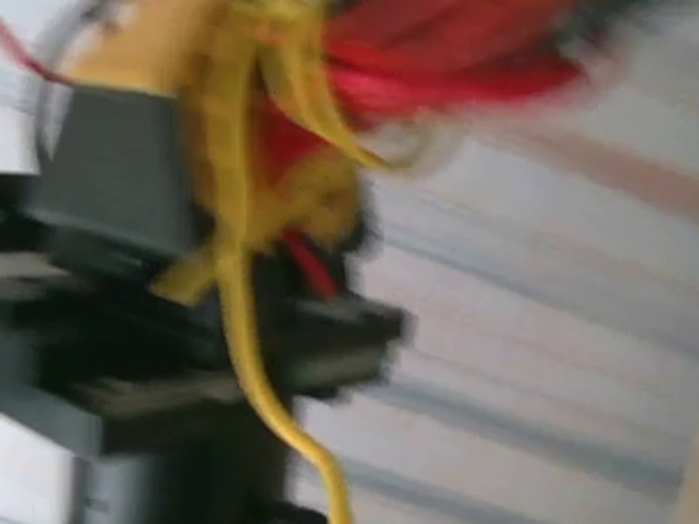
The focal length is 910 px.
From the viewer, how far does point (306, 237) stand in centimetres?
20.7

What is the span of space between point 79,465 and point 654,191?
0.610 metres

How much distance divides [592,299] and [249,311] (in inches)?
22.34

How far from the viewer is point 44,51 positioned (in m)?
0.678

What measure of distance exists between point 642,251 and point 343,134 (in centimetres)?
58.8

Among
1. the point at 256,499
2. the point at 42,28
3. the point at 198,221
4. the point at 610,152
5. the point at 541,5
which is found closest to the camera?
the point at 541,5

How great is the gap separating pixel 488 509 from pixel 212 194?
568mm

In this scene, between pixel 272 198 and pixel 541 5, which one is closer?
pixel 541 5

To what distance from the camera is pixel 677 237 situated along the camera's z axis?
28.66 inches

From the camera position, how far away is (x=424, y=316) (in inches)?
27.64

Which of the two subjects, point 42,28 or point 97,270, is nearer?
point 97,270

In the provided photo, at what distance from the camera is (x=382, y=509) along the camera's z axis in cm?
69.1

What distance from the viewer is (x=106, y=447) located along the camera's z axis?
17.0 cm

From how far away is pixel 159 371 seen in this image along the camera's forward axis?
7.83 inches

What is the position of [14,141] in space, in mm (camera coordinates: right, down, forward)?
(-243, -88, 674)

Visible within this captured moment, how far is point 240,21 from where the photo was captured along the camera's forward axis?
0.652 feet

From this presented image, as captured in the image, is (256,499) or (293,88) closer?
(293,88)

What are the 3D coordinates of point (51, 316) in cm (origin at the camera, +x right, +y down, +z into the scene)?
(-6.5, 1.2, 20.2)

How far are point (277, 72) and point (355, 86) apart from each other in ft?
0.082

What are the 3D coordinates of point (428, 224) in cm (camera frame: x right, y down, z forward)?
(6.2, -2.9, 70.5)

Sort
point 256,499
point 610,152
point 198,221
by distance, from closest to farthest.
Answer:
1. point 198,221
2. point 256,499
3. point 610,152

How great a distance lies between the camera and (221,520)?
0.674ft

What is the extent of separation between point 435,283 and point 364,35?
1.775ft
